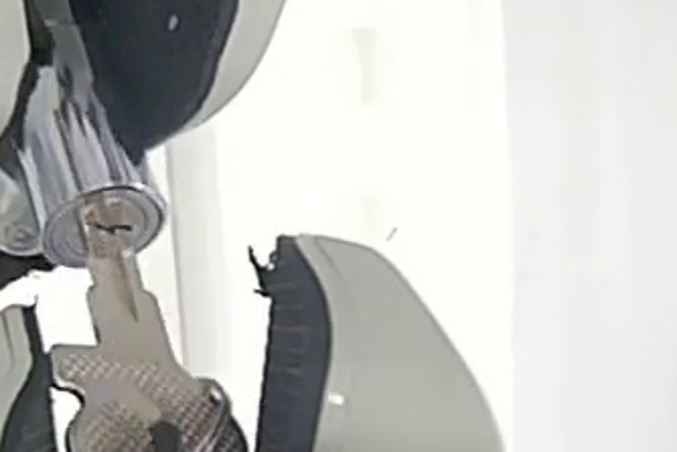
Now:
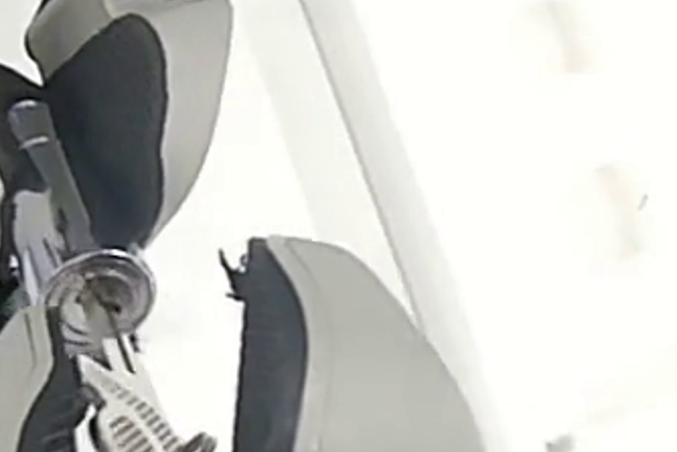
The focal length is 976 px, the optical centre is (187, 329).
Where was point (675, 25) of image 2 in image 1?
[471, 73]
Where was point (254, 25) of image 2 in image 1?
out of view
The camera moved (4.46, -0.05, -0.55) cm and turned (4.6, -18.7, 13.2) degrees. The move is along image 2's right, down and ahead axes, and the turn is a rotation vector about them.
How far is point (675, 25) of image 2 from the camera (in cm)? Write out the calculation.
Match in image 1: (471, 73)
Lens distortion: too large to triangulate
Depth ~ 48.2 cm
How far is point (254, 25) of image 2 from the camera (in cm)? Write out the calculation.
Match in image 1: out of view, so can't triangulate
Depth ~ 47.0 cm
